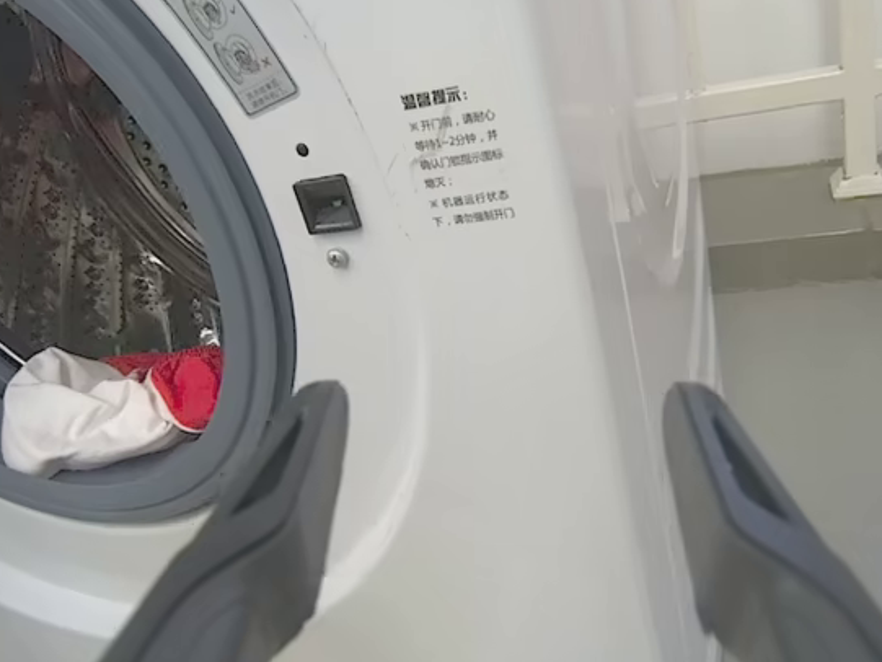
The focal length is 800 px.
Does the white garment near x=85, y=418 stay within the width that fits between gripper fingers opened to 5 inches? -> Yes
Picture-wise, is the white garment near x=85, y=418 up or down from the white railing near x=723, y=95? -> Down
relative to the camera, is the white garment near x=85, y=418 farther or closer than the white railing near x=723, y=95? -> Closer
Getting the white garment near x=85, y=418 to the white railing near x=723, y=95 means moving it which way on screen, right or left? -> Right
